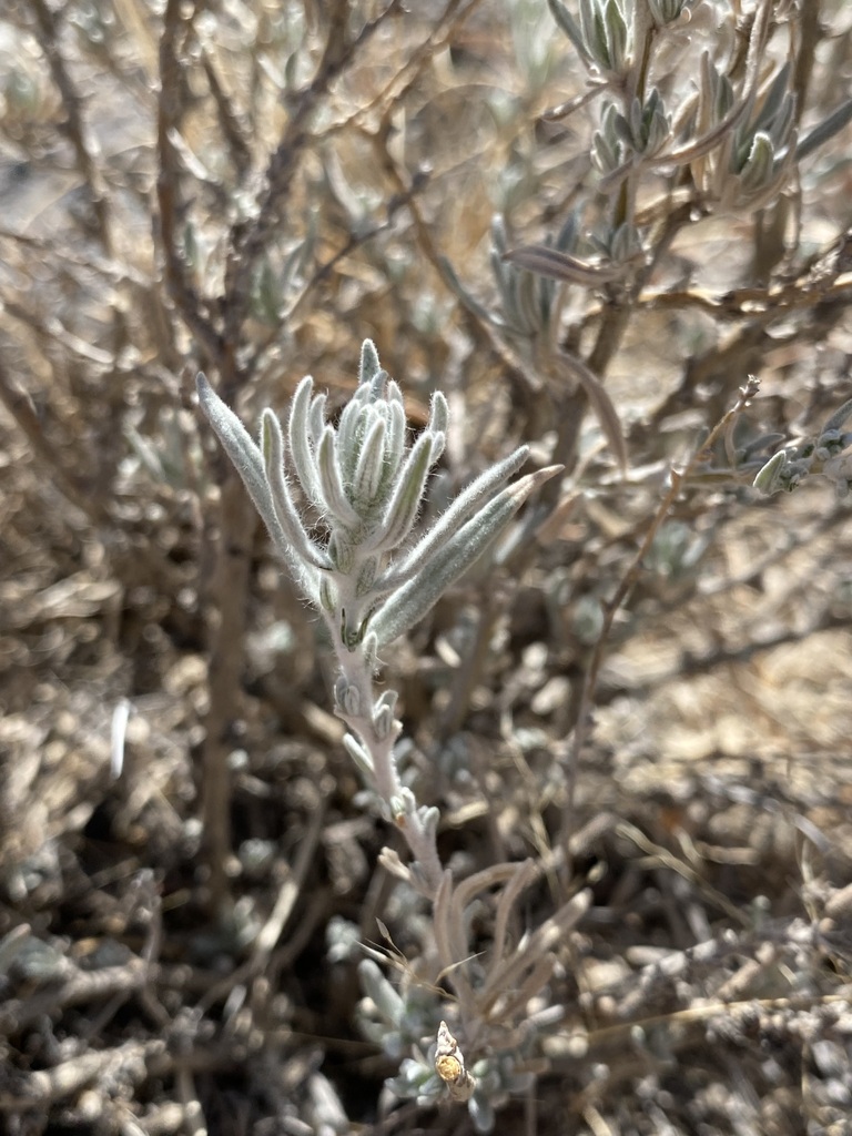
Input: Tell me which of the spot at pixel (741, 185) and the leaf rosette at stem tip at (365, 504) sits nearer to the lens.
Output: The leaf rosette at stem tip at (365, 504).
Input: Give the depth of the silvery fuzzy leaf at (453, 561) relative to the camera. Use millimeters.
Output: 139 mm.
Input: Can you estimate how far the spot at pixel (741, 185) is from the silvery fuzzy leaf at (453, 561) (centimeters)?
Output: 5.0 cm.
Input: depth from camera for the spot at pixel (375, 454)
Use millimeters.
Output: 131 mm.
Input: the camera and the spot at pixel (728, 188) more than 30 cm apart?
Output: No.
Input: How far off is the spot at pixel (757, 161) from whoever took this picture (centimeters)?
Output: 15.3 cm.
